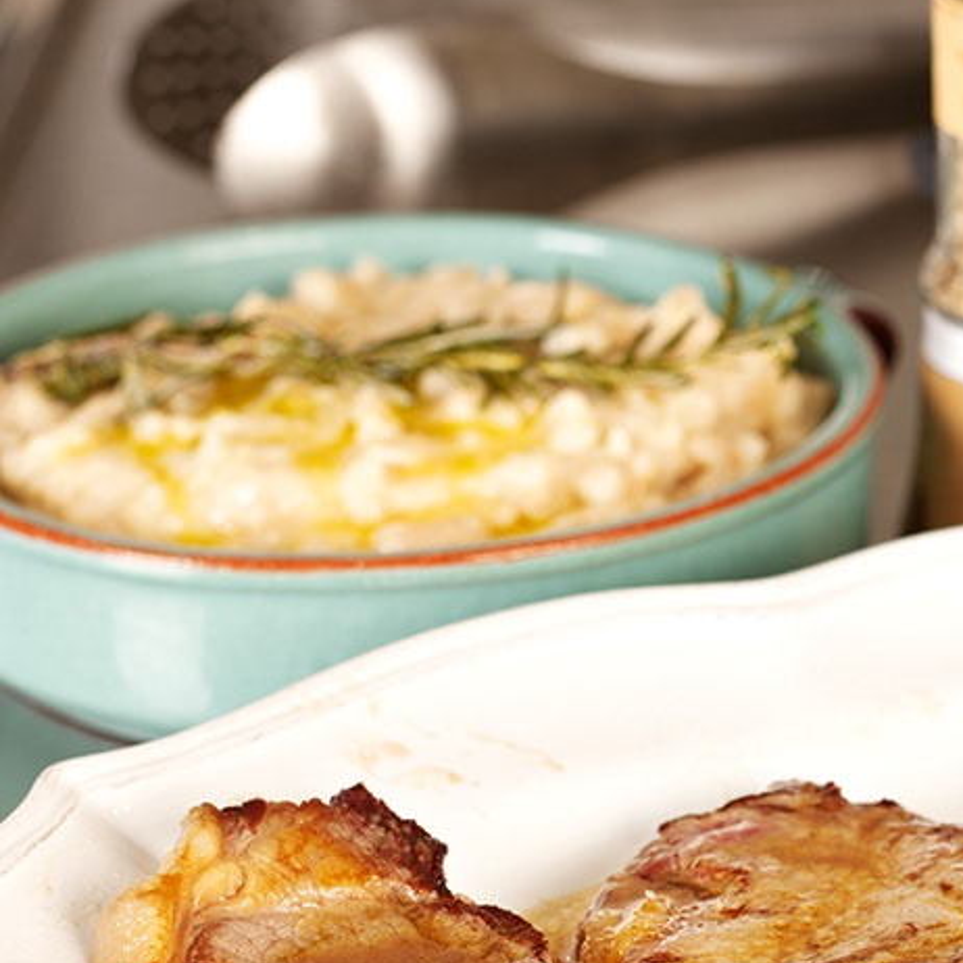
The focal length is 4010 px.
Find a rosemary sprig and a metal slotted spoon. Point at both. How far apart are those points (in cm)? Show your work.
Rosemary sprig: at (397, 355), depth ~ 74.1 cm
Metal slotted spoon: at (447, 94), depth ~ 93.3 cm
Difference across the image ~ 7.5 cm
Depth difference = 93.3 - 74.1 = 19.2 cm
Straight-line distance = sqrt(difference across the image**2 + depth difference**2) = sqrt(7.5**2 + 19.2**2) = 20.6 cm
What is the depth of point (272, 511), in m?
0.69
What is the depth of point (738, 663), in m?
0.67
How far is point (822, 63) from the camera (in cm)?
96.4
